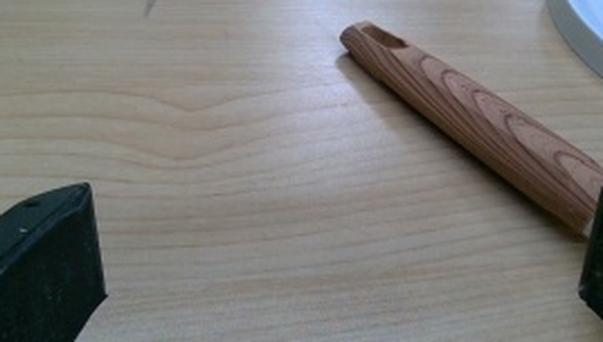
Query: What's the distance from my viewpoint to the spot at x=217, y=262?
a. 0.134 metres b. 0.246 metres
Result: a
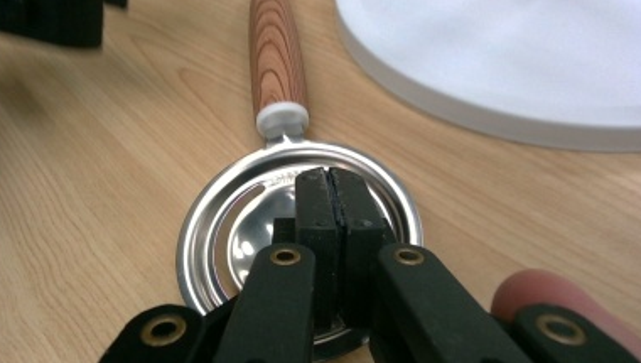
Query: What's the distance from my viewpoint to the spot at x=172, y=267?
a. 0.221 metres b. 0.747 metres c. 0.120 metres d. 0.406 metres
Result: c
